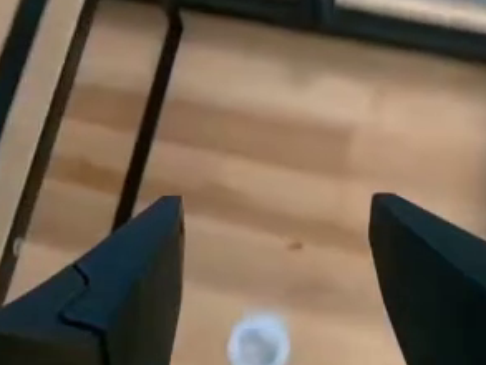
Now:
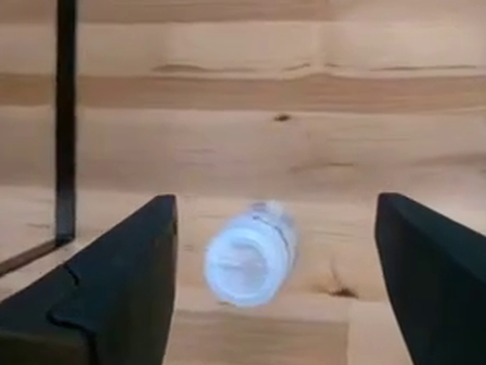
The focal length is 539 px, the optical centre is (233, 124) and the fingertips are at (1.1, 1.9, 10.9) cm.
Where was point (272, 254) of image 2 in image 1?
[278, 344]
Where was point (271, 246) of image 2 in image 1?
[278, 338]
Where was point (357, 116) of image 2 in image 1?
[351, 258]
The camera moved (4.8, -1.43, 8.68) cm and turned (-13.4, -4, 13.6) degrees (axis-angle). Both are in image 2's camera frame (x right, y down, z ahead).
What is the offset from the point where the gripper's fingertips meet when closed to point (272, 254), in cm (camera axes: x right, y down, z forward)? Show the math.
Match in image 1: (278, 344)
Lens distortion: small
With the camera's turn undone = (278, 344) rotated by (13.4, 4, -13.6) degrees = (346, 190)
Parallax in x = 346 - 272 = 74 px
Pixels from centre = 346 - 233 = 113 px
Depth = (focal length * move right - pixels from centre * move ahead) / parallax = (539 * 4.8 - 113 * 8.68) / 74 = (2587.2 - 980.84) / 74 = 1606.36 / 74 = 21.7 cm
Right of the camera = (x - centre x) * depth / focal length = (272 - 233) * 21.7 / 539 = 1.6 cm
Down from the camera = (y - centre y) * depth / focal length = (254 - 124) * 21.7 / 539 = 5.2 cm
Offset = (right, down, depth) - fingertips = (1.6, 5.2, 21.7) - (1.1, 1.9, 10.9) = (0.5, 3.3, 10.8) cm
Between the fingers? no
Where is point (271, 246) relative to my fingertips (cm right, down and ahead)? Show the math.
Match in image 1: (278, 338)
Lens distortion: small
With the camera's turn undone = (278, 338) rotated by (13.4, 4, -13.6) degrees = (345, 185)
Parallax in x = 345 - 271 = 74 px
Pixels from centre = 345 - 233 = 112 px
Depth = (focal length * move right - pixels from centre * move ahead) / parallax = (539 * 4.8 - 112 * 8.68) / 74 = (2587.2 - 972.16) / 74 = 1615.04 / 74 = 21.8 cm
Right of the camera = (x - centre x) * depth / focal length = (271 - 233) * 21.8 / 539 = 1.5 cm
Down from the camera = (y - centre y) * depth / focal length = (246 - 124) * 21.8 / 539 = 4.9 cm
Offset = (right, down, depth) - fingertips = (1.5, 4.9, 21.8) - (1.1, 1.9, 10.9) = (0.4, 3.0, 10.9) cm
Between the fingers? no
